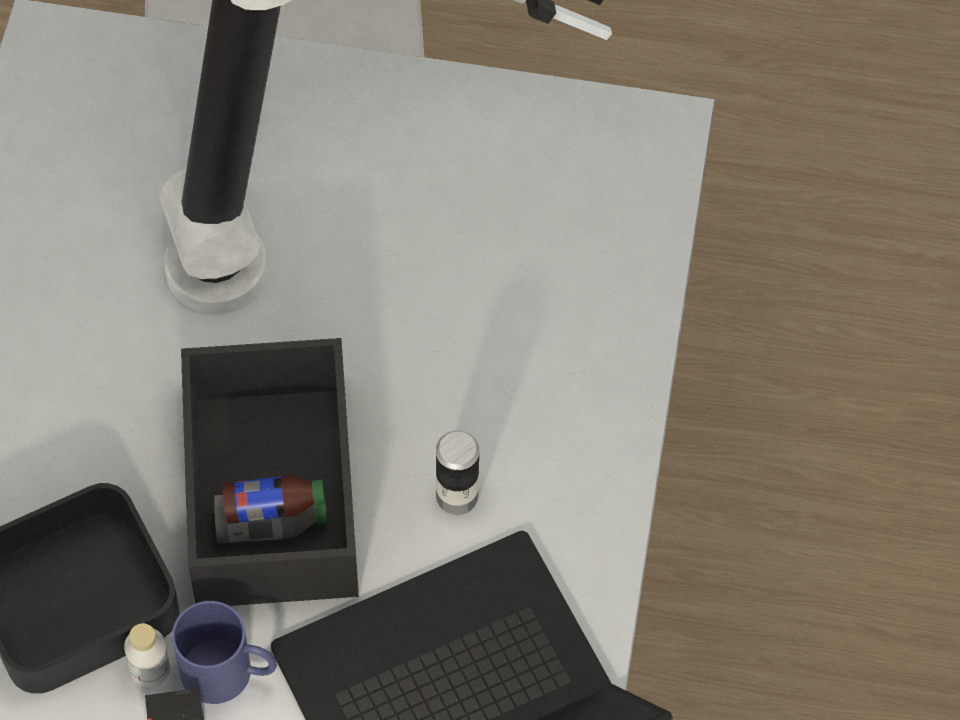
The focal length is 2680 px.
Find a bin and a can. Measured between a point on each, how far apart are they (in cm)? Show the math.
Bin: pixel (78, 587), depth ≈ 330.2 cm
Can: pixel (457, 472), depth ≈ 325.4 cm
Gap across the image ≈ 48.9 cm
Depth gap = 330.2 - 325.4 = 4.8 cm
Straight-line distance = sqrt(gap across the image^2 + depth gap^2) = sqrt(48.9^2 + 4.8^2) = 49.1 cm
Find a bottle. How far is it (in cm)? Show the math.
Position in the image: (270, 498)
Opposite edges: (224, 503), (324, 491)
Size in pixels = sqrt((324 - 224)^2 + (503 - 491)^2) = 101 px
Actual size ≈ 12.2 cm
Distance = focal length * actual size / size in pixels = 2680 * 12.2 / 101 = 323.7 cm
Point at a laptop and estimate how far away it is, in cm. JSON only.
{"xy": [457, 650], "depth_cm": 325.6}
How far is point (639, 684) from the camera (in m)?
4.213
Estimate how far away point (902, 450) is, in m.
4.423
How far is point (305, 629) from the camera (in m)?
3.268
